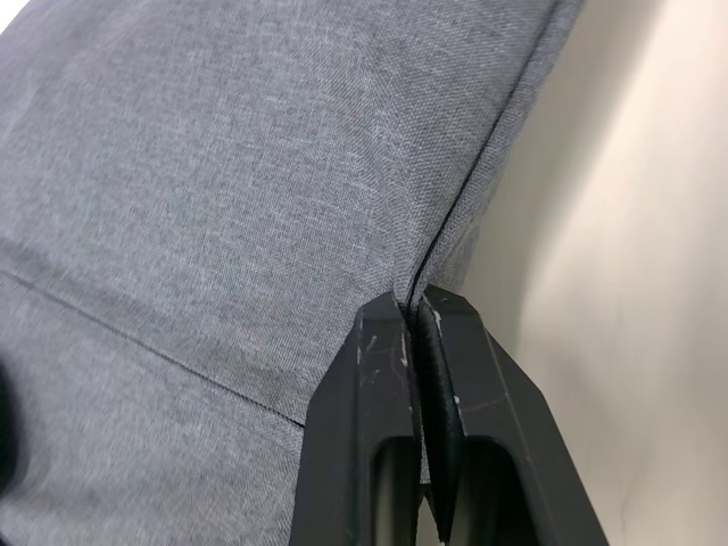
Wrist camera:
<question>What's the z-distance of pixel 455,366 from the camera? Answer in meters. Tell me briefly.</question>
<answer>Looks like 0.067m.</answer>
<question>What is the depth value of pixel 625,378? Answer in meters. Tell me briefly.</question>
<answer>Looks like 0.108m.</answer>
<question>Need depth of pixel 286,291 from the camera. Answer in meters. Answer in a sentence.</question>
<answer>That's 0.105m.</answer>
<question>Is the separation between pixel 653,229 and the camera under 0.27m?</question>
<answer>yep</answer>
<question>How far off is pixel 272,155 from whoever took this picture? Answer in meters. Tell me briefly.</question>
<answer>Looks like 0.113m.</answer>
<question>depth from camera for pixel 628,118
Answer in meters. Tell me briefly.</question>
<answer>0.113m, roughly.</answer>
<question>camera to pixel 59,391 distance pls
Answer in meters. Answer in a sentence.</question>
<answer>It's about 0.132m away.</answer>
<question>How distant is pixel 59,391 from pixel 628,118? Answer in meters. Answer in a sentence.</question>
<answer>I'd say 0.174m.</answer>
